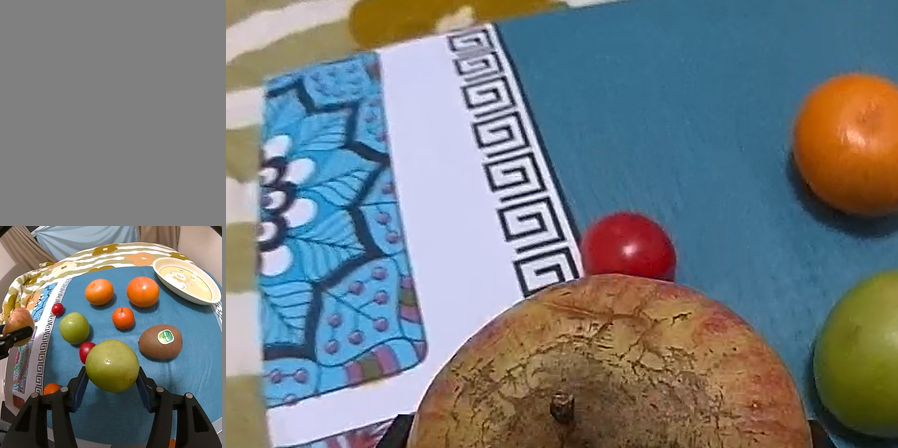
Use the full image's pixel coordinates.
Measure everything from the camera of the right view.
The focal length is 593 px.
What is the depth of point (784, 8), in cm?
30.8
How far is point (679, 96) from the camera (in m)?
0.27
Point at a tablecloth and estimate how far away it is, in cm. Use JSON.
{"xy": [691, 108], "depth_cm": 26.2}
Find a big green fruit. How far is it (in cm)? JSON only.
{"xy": [890, 353], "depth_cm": 15.8}
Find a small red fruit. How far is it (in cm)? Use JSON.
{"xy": [629, 247], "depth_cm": 19.4}
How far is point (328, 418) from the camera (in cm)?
18.6
